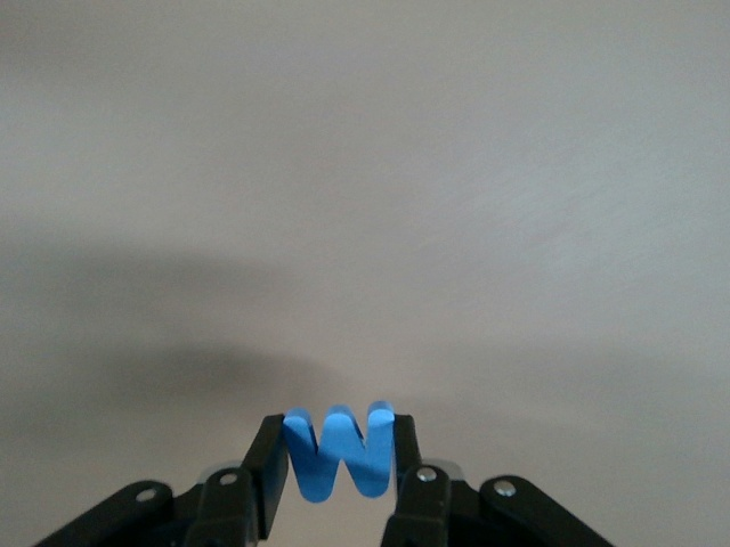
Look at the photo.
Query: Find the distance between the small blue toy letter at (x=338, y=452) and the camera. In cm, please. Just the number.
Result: 15.0
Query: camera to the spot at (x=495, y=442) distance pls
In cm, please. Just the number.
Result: 27.5
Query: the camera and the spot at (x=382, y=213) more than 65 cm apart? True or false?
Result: false
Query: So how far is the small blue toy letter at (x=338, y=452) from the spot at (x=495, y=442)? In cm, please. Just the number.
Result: 16.1
